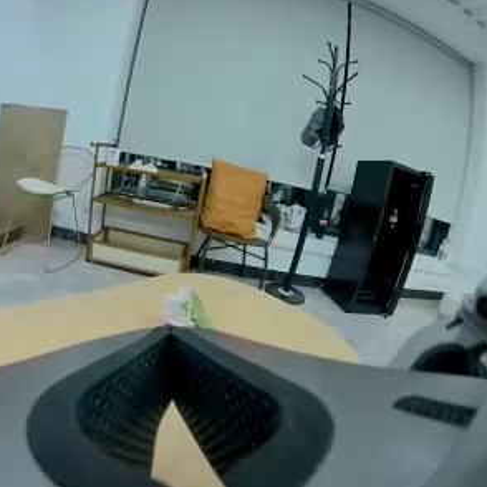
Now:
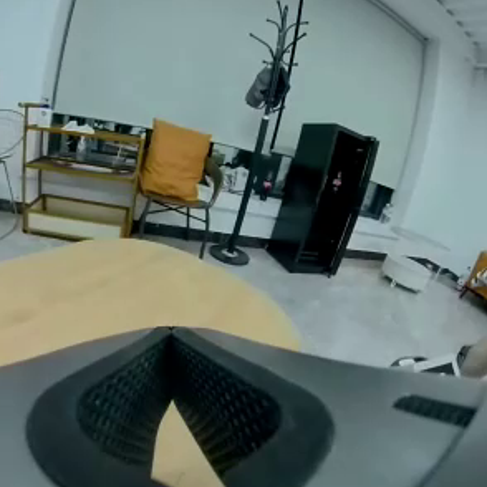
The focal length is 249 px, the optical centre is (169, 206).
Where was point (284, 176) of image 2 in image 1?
[338, 213]
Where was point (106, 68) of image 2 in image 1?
[168, 111]
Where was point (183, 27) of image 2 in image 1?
[238, 71]
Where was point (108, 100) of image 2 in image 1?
[172, 141]
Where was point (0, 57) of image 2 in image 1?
[69, 97]
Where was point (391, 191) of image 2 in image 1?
[448, 225]
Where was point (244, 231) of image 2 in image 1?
[300, 269]
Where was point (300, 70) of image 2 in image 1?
[352, 108]
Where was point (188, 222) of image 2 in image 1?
[244, 259]
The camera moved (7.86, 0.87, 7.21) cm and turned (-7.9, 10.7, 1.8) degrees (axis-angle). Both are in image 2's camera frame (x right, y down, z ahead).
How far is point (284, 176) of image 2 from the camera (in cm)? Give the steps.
Same point in image 1: (338, 213)
Lens distortion: too large to triangulate
Depth: about 201.3 cm
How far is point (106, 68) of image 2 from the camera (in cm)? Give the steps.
Same point in image 1: (168, 111)
Lens distortion: too large to triangulate
Depth: about 164.8 cm
